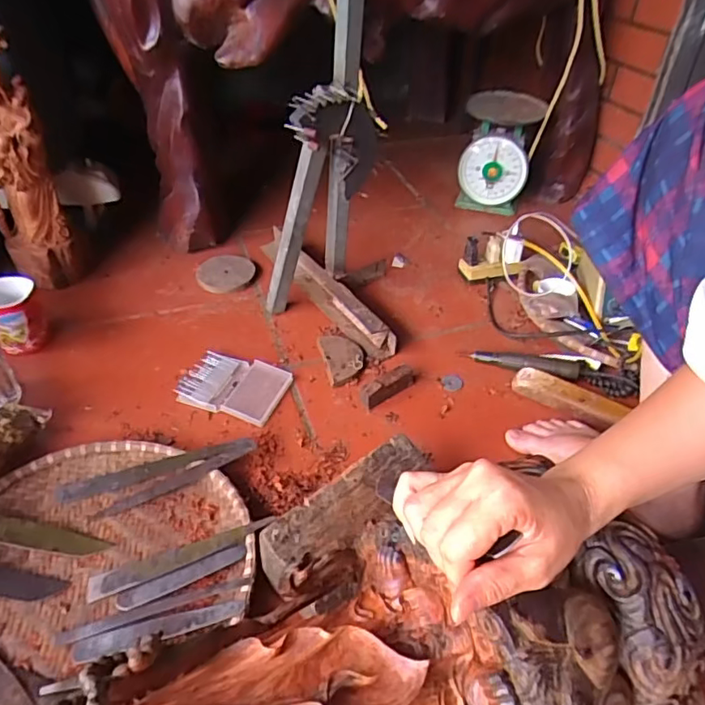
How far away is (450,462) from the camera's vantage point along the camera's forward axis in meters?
0.688

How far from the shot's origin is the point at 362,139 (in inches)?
29.12

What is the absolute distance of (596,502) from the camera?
1.146 feet

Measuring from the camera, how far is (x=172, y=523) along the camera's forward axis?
24.20 inches

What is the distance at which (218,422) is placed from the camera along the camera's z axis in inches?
28.79

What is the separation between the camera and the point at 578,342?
2.678ft

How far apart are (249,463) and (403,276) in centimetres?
45.1

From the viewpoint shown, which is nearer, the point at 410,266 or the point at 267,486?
the point at 267,486

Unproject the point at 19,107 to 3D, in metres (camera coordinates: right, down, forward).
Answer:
(-0.473, -0.348, 0.796)

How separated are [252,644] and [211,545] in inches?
9.48

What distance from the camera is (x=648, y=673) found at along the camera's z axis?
1.180 feet

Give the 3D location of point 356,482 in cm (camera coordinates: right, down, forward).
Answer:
(0.5, 13.4, 57.7)

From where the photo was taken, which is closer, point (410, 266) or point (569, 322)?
point (569, 322)

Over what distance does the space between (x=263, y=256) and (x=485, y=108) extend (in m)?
0.522

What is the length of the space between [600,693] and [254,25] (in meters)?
0.911

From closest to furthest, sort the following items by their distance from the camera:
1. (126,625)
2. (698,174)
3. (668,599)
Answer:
(668,599)
(698,174)
(126,625)

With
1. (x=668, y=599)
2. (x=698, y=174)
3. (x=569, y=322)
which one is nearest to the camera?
(x=668, y=599)

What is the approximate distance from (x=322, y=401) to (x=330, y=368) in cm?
5.4

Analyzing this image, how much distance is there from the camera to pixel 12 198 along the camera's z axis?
2.858 ft

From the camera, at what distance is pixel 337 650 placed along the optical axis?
35.1 centimetres

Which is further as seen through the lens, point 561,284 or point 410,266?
point 410,266

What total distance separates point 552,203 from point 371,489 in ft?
2.785

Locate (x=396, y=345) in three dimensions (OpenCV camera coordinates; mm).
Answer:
(65, -10, 824)
